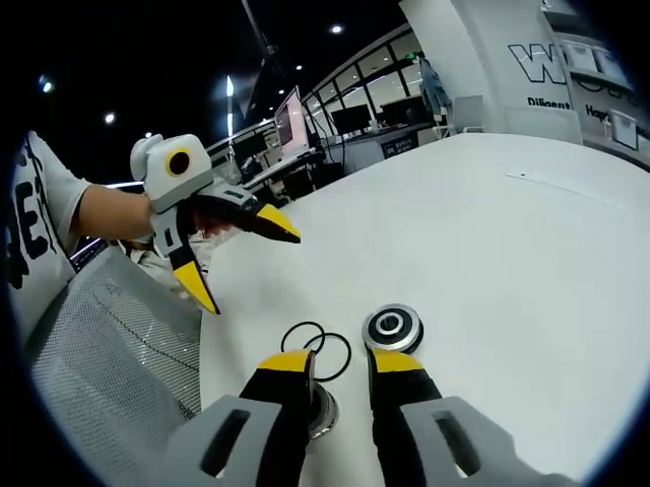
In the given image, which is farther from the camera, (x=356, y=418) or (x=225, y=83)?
(x=225, y=83)

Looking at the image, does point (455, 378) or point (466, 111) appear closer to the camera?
point (455, 378)

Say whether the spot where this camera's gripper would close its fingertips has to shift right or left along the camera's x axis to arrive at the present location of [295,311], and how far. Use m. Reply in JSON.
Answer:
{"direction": "left", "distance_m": 0.045}

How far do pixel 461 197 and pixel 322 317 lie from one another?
0.892 ft

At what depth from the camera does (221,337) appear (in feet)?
0.699

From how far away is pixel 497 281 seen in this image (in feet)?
0.475

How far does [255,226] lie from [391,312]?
0.144 metres

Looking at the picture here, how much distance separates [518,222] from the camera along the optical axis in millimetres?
188

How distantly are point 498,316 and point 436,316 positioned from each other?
51 millimetres

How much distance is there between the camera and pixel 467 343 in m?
0.116

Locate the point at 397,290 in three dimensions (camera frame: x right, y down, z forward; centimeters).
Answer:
(5.7, 3.8, 18.8)

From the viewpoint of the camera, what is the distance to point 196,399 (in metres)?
0.153

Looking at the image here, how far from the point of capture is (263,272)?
1.025ft

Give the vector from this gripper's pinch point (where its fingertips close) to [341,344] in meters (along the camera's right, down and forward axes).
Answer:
(0.002, 0.014, 0.034)

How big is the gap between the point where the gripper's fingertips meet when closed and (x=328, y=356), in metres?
0.037

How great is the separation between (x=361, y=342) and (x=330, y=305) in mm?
57

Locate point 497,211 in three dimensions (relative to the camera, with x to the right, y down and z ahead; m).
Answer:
(0.217, -0.050, 0.223)

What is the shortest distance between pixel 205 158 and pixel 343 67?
15.461 feet

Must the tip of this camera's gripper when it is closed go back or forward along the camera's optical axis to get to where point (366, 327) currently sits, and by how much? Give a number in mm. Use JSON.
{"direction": "forward", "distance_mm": 19}

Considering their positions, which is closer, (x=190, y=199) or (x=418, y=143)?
(x=190, y=199)

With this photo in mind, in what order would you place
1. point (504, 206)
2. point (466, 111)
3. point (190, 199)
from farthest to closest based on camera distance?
point (466, 111) → point (504, 206) → point (190, 199)

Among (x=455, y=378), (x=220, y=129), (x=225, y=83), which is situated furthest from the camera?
(x=220, y=129)

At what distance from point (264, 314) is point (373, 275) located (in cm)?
12.8

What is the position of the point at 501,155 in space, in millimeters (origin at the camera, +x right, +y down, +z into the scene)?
(434, -243, 394)

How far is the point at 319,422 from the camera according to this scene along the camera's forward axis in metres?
0.094

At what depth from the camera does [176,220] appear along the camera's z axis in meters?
0.163

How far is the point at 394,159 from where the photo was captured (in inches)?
25.38
